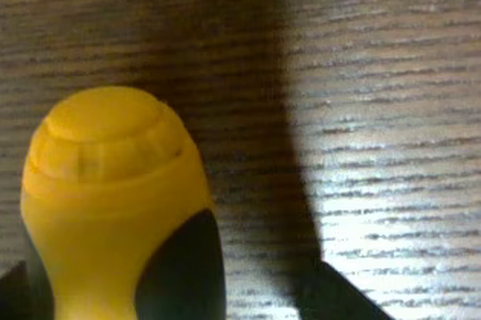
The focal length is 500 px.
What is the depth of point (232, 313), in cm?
9.9
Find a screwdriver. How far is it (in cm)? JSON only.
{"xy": [116, 204], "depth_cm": 6.0}
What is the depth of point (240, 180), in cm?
9.0
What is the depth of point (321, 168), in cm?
8.8
